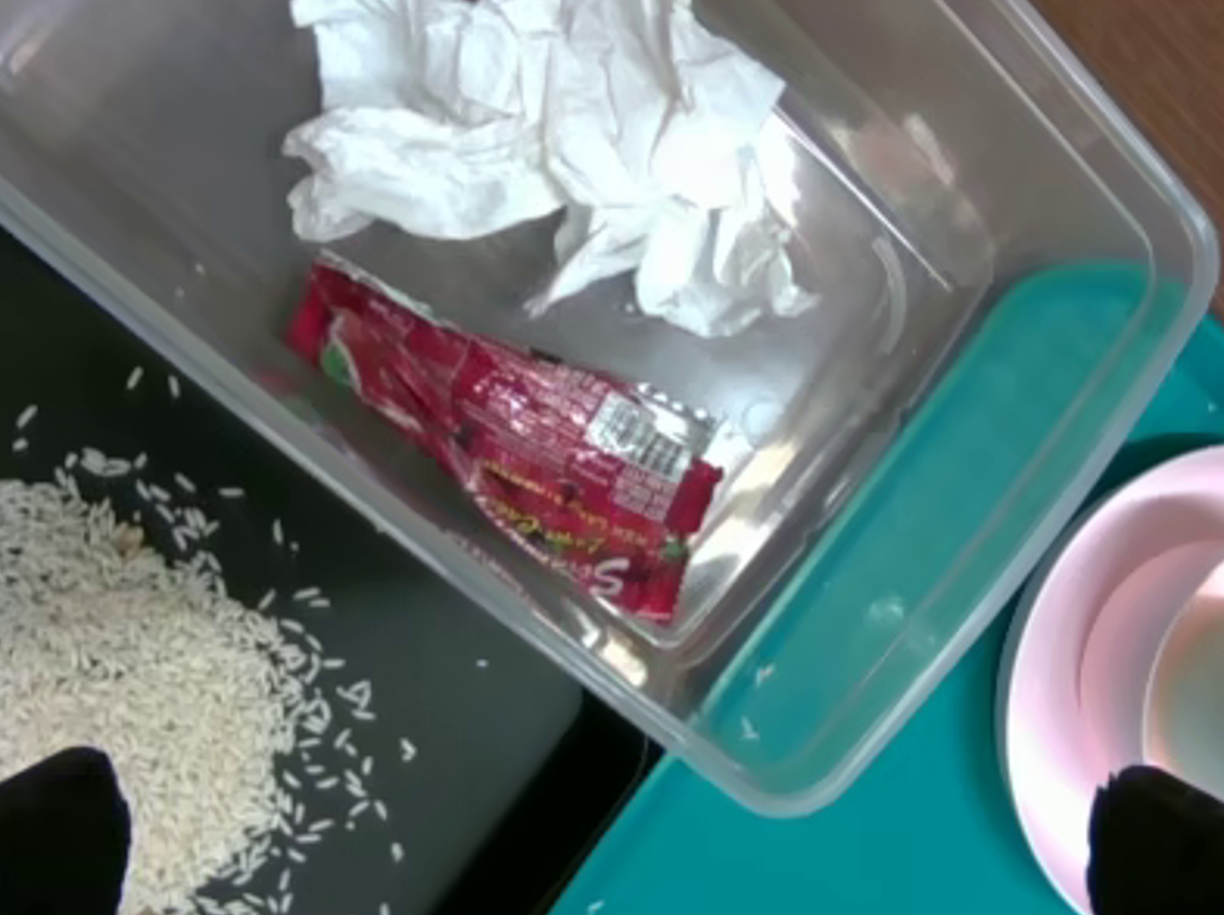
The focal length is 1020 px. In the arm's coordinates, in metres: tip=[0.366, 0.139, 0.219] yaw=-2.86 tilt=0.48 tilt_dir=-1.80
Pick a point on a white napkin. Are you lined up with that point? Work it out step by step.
White napkin: pixel (531, 101)
Where the gripper would land: (465, 577)
Offset right in the picture ≈ 0.020 m
Offset up in the picture ≈ 0.116 m
Picture right, in the arm's axes = (cos(yaw), sin(yaw)) = (cos(-2.86), sin(-2.86)) = (-0.961, -0.278)
Picture up, in the arm's axes = (-sin(yaw), cos(yaw)) = (0.278, -0.961)
Move = offset right * picture right + offset up * picture up = 0.020 * (-0.961, -0.278) + 0.116 * (0.278, -0.961) = (0.013, -0.117) m
Goal = tip + move = (0.366, 0.139) + (0.013, -0.117) = (0.379, 0.022) m
Distance to move = sqrt(0.013^2 + (-0.117)^2) = 0.118 m
Lined up (within 0.02 m)? 0.118 >= 0.02, so no
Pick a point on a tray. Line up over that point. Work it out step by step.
Tray: pixel (876, 900)
Where the gripper would land: (465, 577)
Offset right in the picture ≈ 0.154 m
Offset up in the picture ≈ -0.136 m
Picture right, in the arm's axes = (cos(yaw), sin(yaw)) = (cos(-2.86), sin(-2.86)) = (-0.961, -0.278)
Picture up, in the arm's axes = (-sin(yaw), cos(yaw)) = (0.278, -0.961)
Move = offset right * picture right + offset up * picture up = 0.154 * (-0.961, -0.278) + (-0.136) * (0.278, -0.961) = (-0.186, 0.088) m
Goal = tip + move = (0.366, 0.139) + (-0.186, 0.088) = (0.180, 0.227) m
Distance to move = sqrt((-0.186)^2 + 0.088^2) = 0.206 m
Already lined up (within 0.02 m)? 0.206 >= 0.02, so no
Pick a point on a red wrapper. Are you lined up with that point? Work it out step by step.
Red wrapper: pixel (571, 455)
Where the gripper would land: (465, 577)
Offset right in the picture ≈ 0.040 m
Offset up in the picture ≈ 0.022 m
Picture right, in the arm's axes = (cos(yaw), sin(yaw)) = (cos(-2.86), sin(-2.86)) = (-0.961, -0.278)
Picture up, in the arm's axes = (-sin(yaw), cos(yaw)) = (0.278, -0.961)
Move = offset right * picture right + offset up * picture up = 0.040 * (-0.961, -0.278) + 0.022 * (0.278, -0.961) = (-0.032, -0.032) m
Goal = tip + move = (0.366, 0.139) + (-0.032, -0.032) = (0.334, 0.107) m
Distance to move = sqrt((-0.032)^2 + (-0.032)^2) = 0.045 m
Lined up (within 0.02 m)? 0.045 >= 0.02, so no
